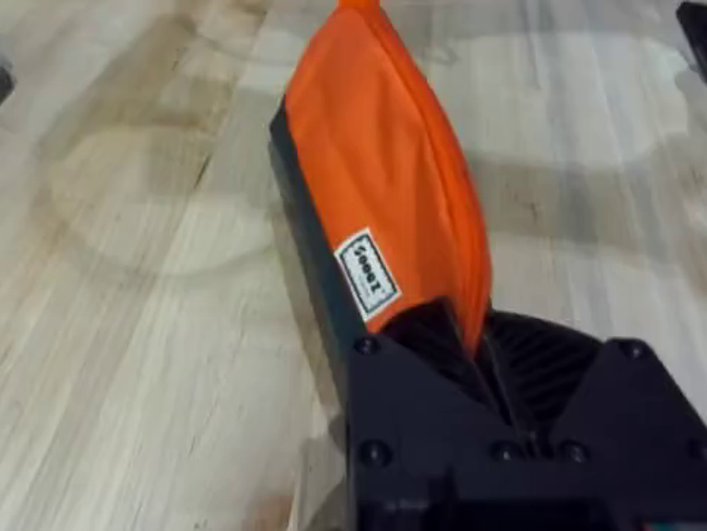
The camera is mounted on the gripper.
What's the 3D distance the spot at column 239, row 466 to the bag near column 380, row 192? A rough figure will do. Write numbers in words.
Thirteen centimetres
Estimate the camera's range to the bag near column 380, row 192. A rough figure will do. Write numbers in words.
Twenty-one centimetres
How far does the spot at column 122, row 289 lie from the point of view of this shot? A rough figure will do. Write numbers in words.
Twenty-seven centimetres
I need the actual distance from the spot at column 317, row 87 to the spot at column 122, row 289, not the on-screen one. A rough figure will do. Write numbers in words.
Fourteen centimetres
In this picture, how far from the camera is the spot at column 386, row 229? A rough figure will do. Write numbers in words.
Twenty-one centimetres
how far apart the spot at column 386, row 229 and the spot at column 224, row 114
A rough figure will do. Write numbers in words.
Twenty centimetres
